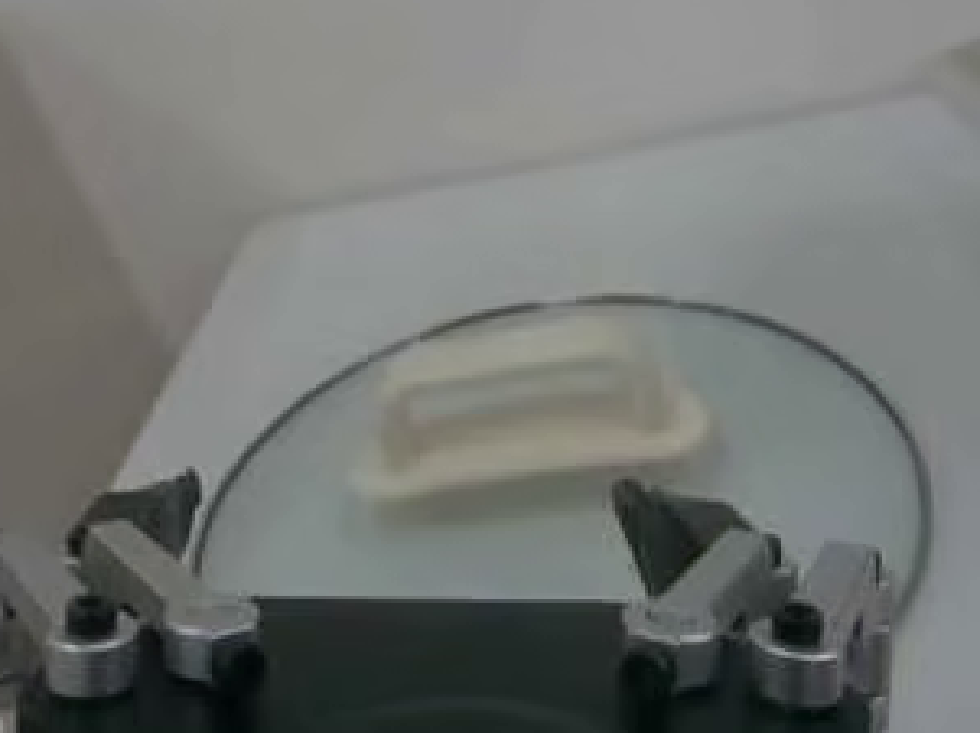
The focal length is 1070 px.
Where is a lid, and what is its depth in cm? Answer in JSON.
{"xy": [812, 460], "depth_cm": 40.3}
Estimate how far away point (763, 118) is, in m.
0.696
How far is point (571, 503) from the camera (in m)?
0.416
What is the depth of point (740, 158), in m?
0.656
